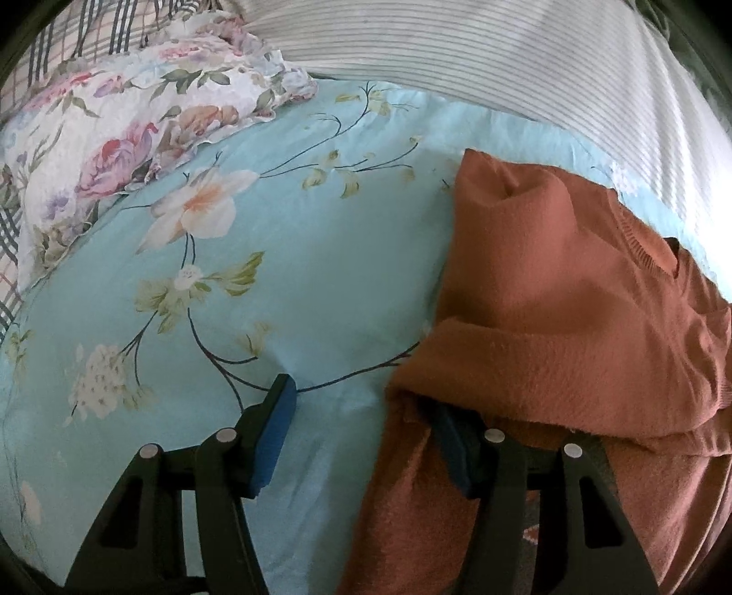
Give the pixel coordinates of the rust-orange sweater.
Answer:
(571, 298)

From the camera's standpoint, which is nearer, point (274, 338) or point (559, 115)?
point (274, 338)

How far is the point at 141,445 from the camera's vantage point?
0.095 metres

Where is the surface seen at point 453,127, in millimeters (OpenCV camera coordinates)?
(95, -184, 235)

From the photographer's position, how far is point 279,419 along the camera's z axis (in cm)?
9.3

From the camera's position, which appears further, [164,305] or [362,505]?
[164,305]

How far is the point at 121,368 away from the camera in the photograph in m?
0.115

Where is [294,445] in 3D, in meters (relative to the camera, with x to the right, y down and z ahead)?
(-0.027, 0.057, 0.105)

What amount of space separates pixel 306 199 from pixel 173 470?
17.4 centimetres

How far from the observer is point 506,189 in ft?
0.506

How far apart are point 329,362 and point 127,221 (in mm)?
225

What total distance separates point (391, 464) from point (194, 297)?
13.3cm

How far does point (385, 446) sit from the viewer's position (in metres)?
0.104

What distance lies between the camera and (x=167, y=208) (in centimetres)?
18.6

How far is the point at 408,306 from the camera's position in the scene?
140mm

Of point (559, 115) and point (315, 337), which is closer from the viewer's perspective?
point (315, 337)

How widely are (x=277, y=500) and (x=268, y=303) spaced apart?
0.095m

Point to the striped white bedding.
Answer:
[457,55]

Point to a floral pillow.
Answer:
(137,114)

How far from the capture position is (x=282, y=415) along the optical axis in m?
0.096
